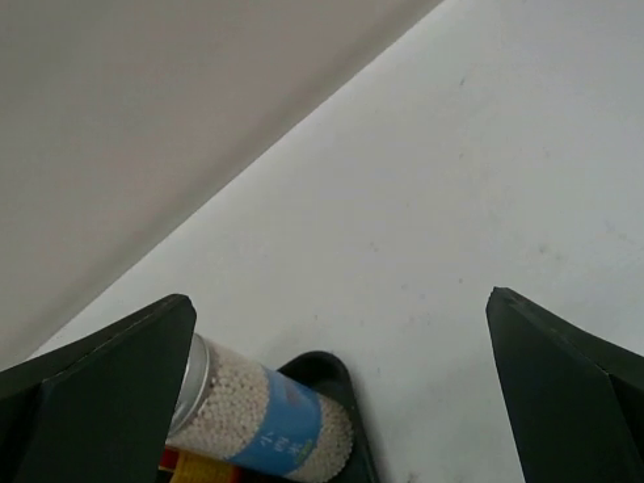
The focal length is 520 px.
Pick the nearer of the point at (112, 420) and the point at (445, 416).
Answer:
The point at (112, 420) is in front.
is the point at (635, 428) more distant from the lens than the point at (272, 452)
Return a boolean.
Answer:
false
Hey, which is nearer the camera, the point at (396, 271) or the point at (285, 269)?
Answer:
The point at (396, 271), by the look of it.
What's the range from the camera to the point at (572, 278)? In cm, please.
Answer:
Roughly 31.3 centimeters from the viewpoint.
